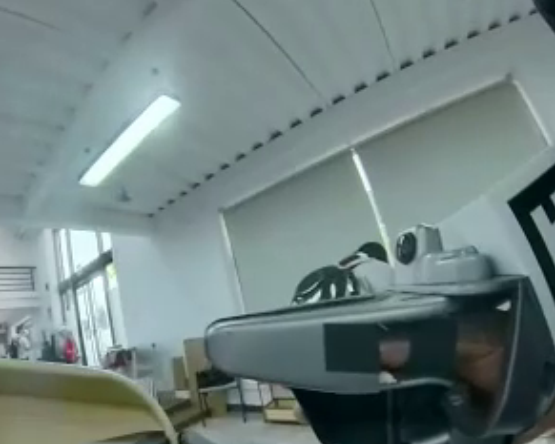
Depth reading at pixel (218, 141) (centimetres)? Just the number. 335
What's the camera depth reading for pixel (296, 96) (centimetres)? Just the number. 309
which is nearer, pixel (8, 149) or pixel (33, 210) pixel (8, 149)
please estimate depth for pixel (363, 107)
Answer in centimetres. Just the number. 337
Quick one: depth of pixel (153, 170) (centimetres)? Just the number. 336
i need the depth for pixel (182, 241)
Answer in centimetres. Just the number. 426
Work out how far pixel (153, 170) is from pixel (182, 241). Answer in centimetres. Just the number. 131
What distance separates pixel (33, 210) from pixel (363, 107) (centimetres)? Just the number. 394
